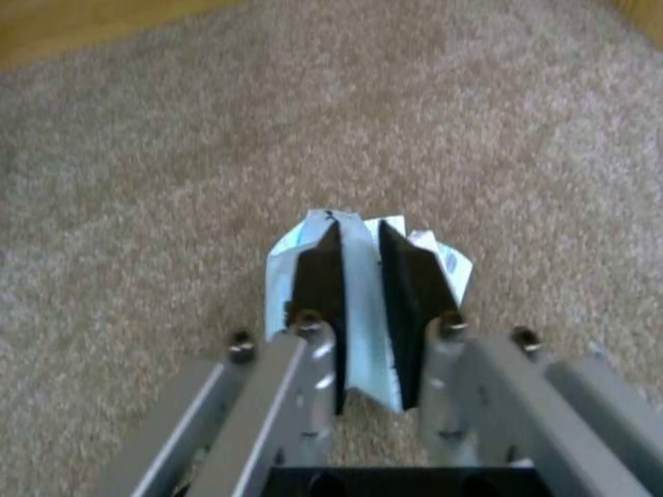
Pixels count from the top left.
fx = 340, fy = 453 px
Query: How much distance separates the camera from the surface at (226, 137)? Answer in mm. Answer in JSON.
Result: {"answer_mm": 223}
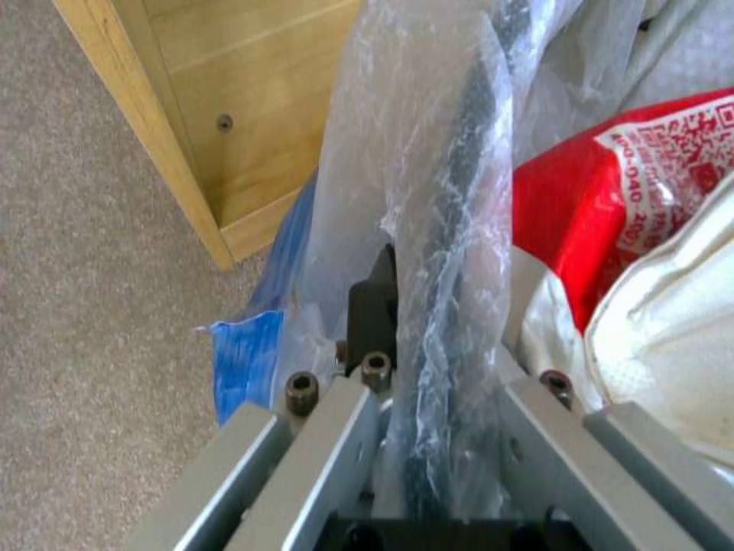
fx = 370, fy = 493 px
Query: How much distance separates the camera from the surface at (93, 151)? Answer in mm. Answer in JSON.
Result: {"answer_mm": 387}
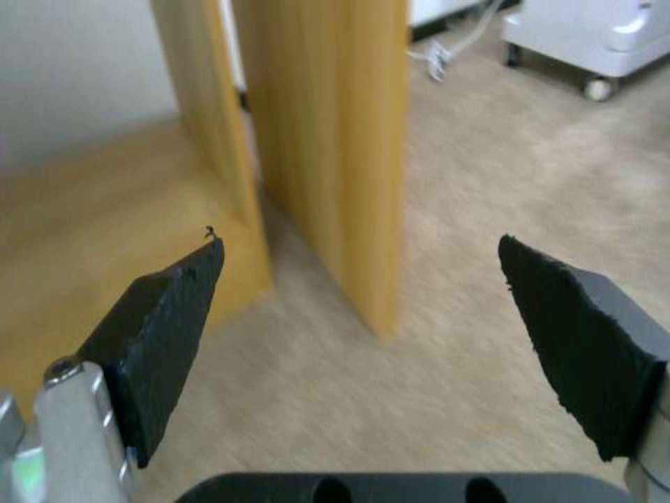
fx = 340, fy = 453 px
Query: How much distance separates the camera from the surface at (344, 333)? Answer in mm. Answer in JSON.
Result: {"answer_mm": 466}
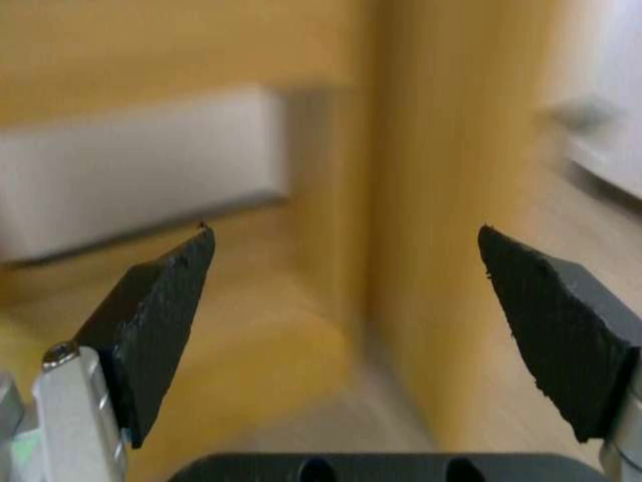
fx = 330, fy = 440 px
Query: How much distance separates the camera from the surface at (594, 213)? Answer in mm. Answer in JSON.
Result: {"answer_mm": 827}
